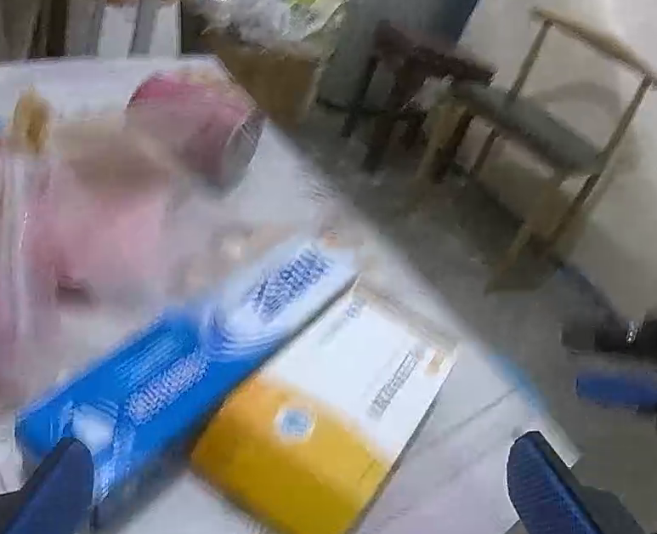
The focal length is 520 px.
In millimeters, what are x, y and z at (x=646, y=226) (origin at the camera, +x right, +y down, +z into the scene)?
(954, -134, 1358)

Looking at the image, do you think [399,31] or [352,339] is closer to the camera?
[352,339]

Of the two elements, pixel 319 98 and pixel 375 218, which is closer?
pixel 375 218

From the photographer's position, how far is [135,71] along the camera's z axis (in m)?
0.54

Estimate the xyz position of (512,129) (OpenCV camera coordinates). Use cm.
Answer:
(44.5, -33.5, 118.3)

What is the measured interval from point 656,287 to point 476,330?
25.91 inches

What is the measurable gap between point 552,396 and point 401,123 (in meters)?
1.23

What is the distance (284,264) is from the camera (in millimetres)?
287

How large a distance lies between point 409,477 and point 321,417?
0.06m

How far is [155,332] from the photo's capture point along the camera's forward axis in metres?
0.21

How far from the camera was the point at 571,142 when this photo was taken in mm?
1253

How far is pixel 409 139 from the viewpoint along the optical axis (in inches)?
76.85

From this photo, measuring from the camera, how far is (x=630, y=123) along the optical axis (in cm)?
137.1

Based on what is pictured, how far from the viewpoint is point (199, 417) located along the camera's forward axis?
195mm

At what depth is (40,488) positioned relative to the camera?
7.8cm

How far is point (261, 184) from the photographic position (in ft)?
1.36

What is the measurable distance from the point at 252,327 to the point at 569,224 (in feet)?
5.12

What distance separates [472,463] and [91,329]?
21.4 centimetres

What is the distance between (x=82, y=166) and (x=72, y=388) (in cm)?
14.7

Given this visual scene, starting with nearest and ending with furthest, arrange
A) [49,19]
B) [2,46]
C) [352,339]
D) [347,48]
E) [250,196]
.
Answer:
1. [352,339]
2. [250,196]
3. [2,46]
4. [49,19]
5. [347,48]

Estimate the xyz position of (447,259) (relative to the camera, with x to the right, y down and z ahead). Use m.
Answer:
(0.323, -0.022, 1.395)

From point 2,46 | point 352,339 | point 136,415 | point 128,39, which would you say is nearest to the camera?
point 136,415

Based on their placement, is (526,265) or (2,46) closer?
(2,46)
